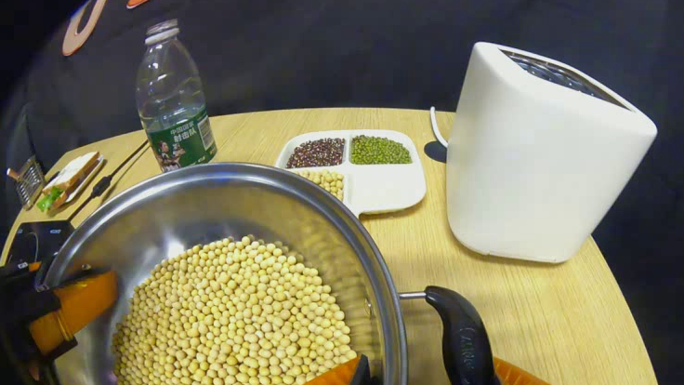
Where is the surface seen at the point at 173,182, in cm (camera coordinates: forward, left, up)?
(22.5, 13.9, 1.7)

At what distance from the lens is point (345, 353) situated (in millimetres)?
158

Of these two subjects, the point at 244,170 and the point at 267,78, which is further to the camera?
the point at 267,78

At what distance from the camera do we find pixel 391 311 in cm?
12.1

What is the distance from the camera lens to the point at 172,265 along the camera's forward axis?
0.749ft

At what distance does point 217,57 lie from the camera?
0.510 metres

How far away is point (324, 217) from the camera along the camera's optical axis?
0.610 ft

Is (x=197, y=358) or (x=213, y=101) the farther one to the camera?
(x=213, y=101)

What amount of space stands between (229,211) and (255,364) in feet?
0.434

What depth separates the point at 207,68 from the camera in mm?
516

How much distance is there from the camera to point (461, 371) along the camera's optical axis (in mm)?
94

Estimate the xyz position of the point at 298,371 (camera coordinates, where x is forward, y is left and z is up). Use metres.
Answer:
(0.151, 0.031, -0.115)

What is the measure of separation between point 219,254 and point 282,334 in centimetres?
9.6

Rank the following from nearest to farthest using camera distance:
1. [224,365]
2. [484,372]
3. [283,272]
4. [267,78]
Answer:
[484,372], [224,365], [283,272], [267,78]

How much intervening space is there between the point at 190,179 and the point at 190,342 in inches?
5.37

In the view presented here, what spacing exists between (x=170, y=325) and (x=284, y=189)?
142mm

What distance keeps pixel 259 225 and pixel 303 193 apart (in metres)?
0.060

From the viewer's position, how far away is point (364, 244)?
0.155 meters

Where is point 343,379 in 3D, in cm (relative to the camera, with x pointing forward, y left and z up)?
(10.6, 0.3, -8.7)

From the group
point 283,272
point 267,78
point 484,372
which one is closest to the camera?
point 484,372

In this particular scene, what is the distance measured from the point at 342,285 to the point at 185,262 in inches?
5.54

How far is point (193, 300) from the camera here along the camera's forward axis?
0.651 feet

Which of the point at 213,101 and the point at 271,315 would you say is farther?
the point at 213,101
